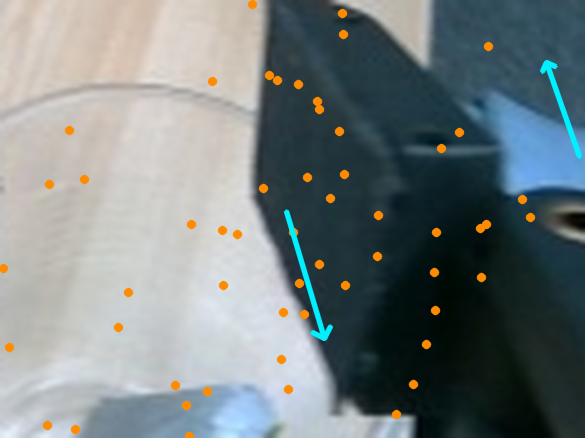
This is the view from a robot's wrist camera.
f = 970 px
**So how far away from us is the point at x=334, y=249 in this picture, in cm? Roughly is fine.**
10

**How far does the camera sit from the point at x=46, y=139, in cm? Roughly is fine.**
15

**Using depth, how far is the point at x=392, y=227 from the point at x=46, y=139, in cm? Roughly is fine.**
8

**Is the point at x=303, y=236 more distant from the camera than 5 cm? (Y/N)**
Y

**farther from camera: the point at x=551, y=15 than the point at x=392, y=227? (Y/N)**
Y

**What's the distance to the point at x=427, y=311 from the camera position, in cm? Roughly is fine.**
9

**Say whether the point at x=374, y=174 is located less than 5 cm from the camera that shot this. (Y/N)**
N

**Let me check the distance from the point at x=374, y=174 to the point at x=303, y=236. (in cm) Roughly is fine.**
2

